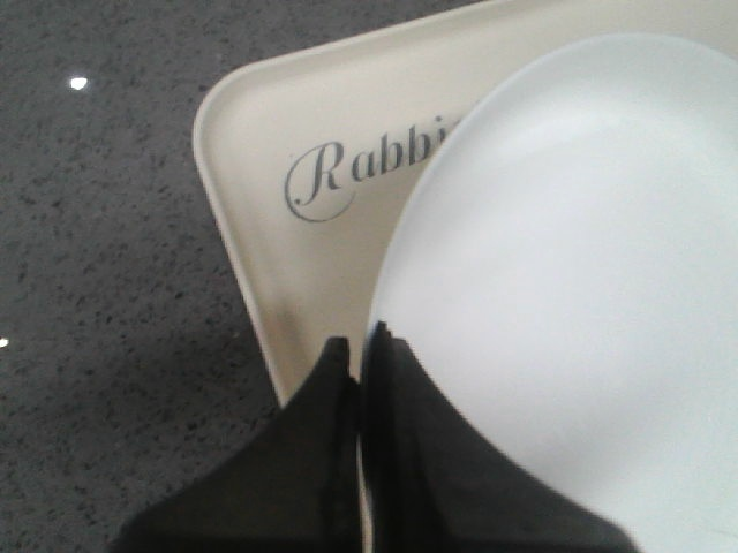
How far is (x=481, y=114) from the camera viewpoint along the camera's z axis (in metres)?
0.143

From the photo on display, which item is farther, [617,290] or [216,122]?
[216,122]

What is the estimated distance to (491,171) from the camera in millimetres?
151

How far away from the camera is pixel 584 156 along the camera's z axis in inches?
6.34

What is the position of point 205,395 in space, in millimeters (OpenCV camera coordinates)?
(-60, 53, 209)

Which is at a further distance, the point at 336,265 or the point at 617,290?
the point at 336,265

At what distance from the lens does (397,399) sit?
0.298 feet

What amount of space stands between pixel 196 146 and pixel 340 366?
0.466 ft

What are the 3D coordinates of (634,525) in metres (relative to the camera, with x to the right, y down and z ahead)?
(0.081, 0.084, 0.174)

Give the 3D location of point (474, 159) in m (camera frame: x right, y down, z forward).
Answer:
(0.027, -0.024, 0.147)

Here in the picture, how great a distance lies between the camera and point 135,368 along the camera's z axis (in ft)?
0.682

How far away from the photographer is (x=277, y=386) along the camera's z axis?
7.99 inches

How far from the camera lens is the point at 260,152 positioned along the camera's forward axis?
0.774 feet

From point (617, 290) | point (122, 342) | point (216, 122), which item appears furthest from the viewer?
point (216, 122)

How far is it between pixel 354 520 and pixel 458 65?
22.8cm

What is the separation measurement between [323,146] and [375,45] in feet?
0.171

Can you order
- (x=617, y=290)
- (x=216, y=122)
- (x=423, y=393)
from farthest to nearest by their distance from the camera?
(x=216, y=122) > (x=617, y=290) > (x=423, y=393)

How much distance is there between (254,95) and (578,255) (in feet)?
0.487

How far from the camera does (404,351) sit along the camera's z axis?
0.365 feet

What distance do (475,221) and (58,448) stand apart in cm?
16.2

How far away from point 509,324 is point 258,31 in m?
0.176

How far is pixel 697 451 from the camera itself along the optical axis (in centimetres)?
17.9

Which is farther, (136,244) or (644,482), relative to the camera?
(136,244)
